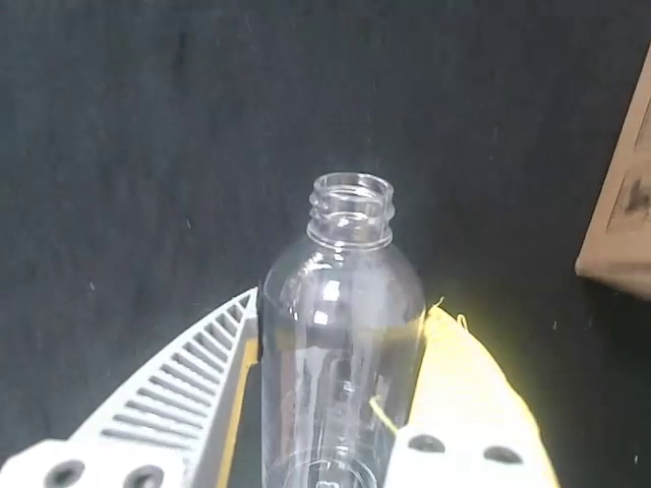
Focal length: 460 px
Let me know the depth of the surface at x=371, y=37. (Unit: cm)
20 centimeters
Depth to the surface at x=119, y=416, please. (Unit: cm)
9 centimeters
What's the camera's distance to the surface at x=546, y=241 (cm)?
19 centimeters
Could you estimate how far the surface at x=485, y=339 is from the camera (cm)?
19 centimeters
camera to the surface at x=448, y=167 distance pls
(Unit: cm)
20 centimeters
How far back from the lens is the surface at x=496, y=232 (cm)?
19 centimeters
How much distance lies between the surface at x=520, y=303 and the surface at x=496, y=232, point to point (cm)?
3 centimeters
Quick one: depth of the surface at x=520, y=303 (cm)?
19 centimeters
